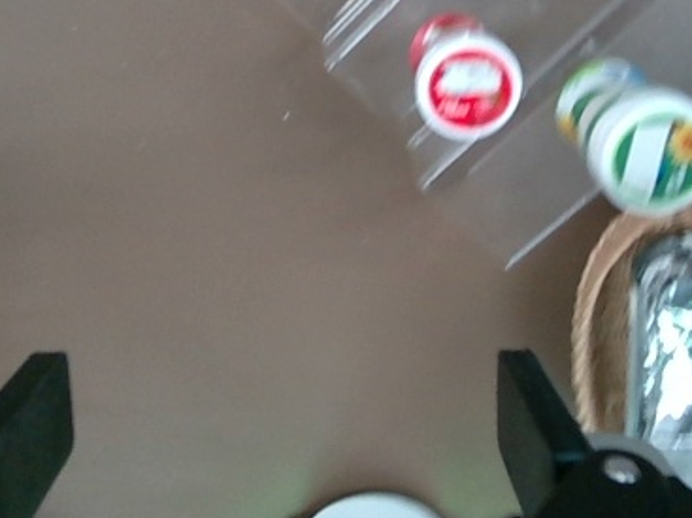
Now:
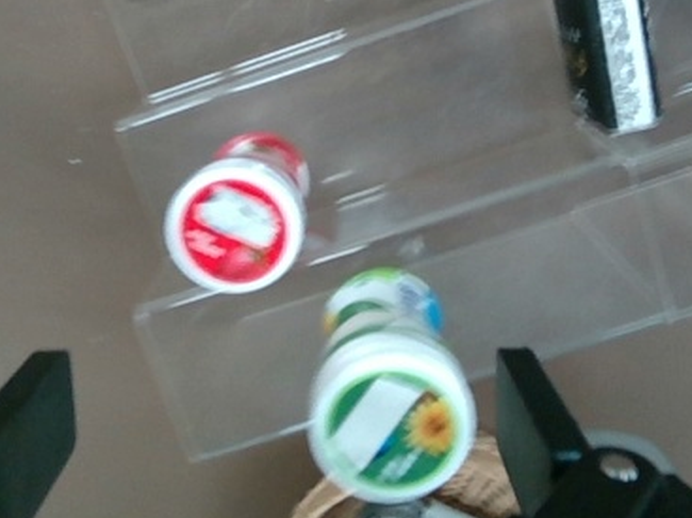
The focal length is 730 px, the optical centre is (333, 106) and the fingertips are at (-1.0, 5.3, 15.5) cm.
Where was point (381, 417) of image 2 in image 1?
[650, 153]
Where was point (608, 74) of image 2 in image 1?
out of view
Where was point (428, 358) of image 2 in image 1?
[664, 98]
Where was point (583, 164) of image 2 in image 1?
out of view
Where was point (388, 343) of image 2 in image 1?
[628, 104]
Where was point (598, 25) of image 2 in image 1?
out of view
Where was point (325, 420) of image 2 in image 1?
[611, 175]
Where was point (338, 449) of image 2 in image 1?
[630, 187]
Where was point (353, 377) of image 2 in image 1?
[617, 138]
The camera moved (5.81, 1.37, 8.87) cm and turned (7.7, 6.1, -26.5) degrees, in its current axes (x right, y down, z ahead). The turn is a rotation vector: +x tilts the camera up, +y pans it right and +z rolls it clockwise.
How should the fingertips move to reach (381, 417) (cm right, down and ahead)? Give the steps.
In image 1: (650, 153)
Lens distortion: small
Without the rotation = (650, 153) rotated by (-7.7, -6.1, 26.5) degrees = (497, 365)
Disparity in x = 497 - 381 = 116 px
Pixels from centre = 497 - 333 = 164 px
Depth = (focal length × move right - pixels from centre × move ahead) / disparity = (730 × 5.81 - 164 × 8.87) / 116 = (4241.3 - 1454.68) / 116 = 2786.62 / 116 = 24.0 cm
Right of the camera = (x - centre x) × depth / focal length = (381 - 333) × 24.0 / 730 = 1.6 cm
Down from the camera = (y - centre y) × depth / focal length = (417 - 106) × 24.0 / 730 = 10.2 cm
From the fingertips = (right, down, depth) - fingertips = (1.6, 10.2, 24.0) - (-1.0, 5.3, 15.5) = (2.6, 4.9, 8.5) cm
Between the fingers? no
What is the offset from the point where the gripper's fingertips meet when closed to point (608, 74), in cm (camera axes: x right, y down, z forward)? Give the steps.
In image 1: out of view, so can't triangulate
Depth by eye ≈ 31.4 cm
Right of the camera = (x - centre x) × depth / focal length = (608 - 333) × 31.4 / 730 = 11.8 cm
Down from the camera = (y - centre y) × depth / focal length = (74 - 106) × 31.4 / 730 = -1.4 cm
From the fingertips = (right, down, depth) - fingertips = (11.8, -1.4, 31.4) - (-1.0, 5.3, 15.5) = (12.8, -6.7, 15.9) cm
Between the fingers? no
